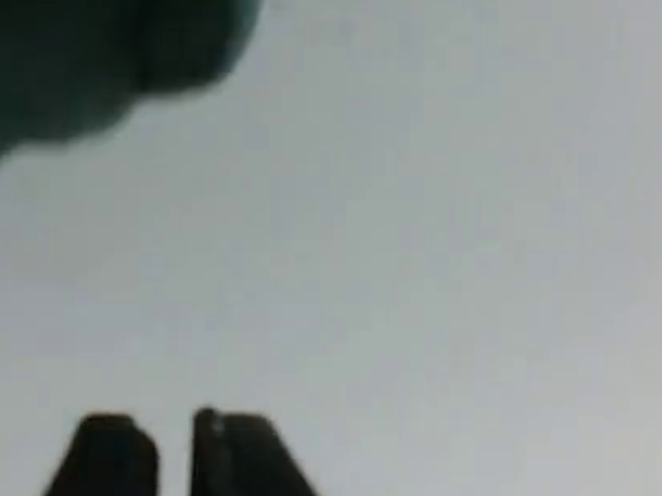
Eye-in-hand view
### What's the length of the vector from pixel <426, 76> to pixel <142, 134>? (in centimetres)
5.3 centimetres

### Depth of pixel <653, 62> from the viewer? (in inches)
11.1 inches

